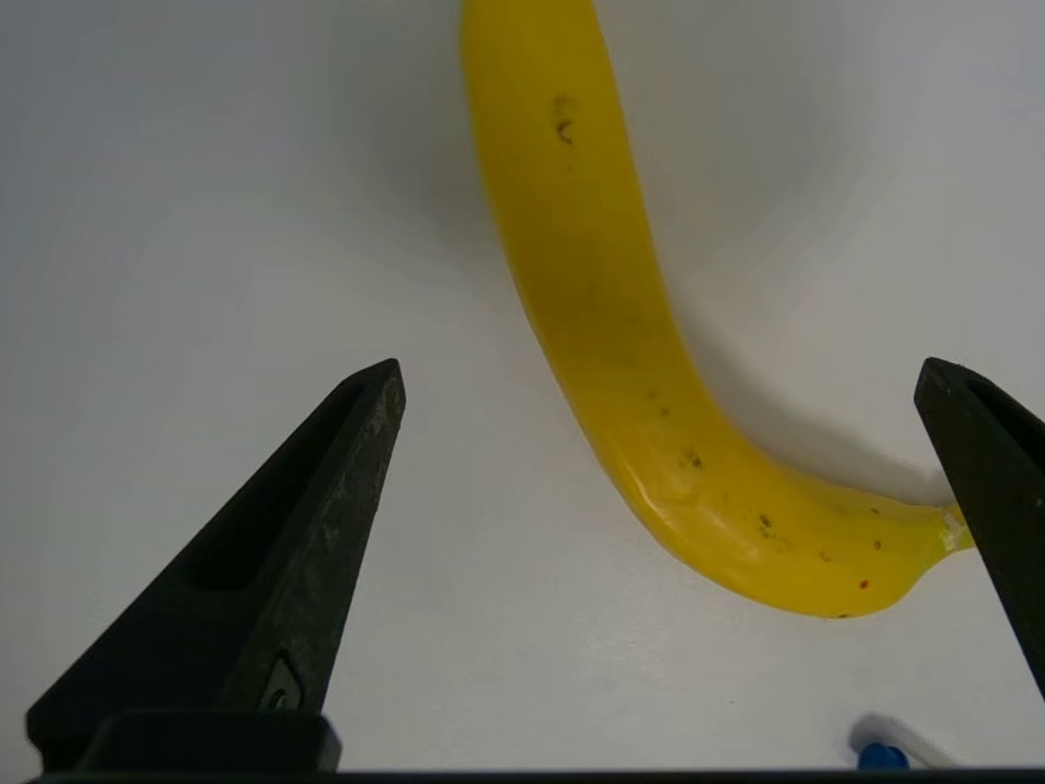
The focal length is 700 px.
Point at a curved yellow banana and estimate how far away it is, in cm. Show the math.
Pixel: (812, 546)
Endpoints: (463, 50), (869, 612)
Apparent size = √((869 − 463)² + (612 − 50)²) = 693 px
Actual size ≈ 16.2 cm
Depth = focal length × actual size ÷ apparent size = 700 × 16.2 ÷ 693 = 16.4 cm
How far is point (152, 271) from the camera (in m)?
0.184
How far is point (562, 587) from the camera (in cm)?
20.3
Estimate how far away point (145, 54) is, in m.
0.174
